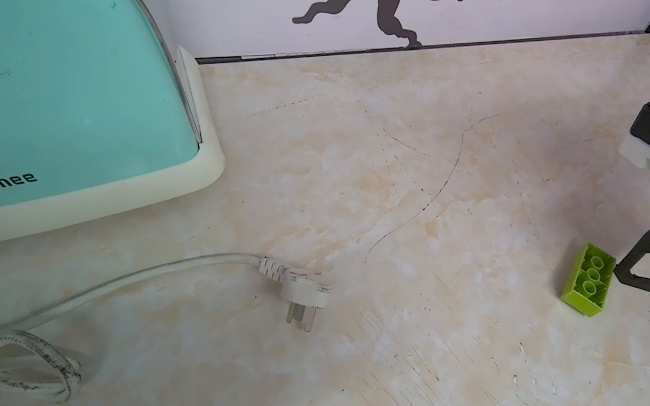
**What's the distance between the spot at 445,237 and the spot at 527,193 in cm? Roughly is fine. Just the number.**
13

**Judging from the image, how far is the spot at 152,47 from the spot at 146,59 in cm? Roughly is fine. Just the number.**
1

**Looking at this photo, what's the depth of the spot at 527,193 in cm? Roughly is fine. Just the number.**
38

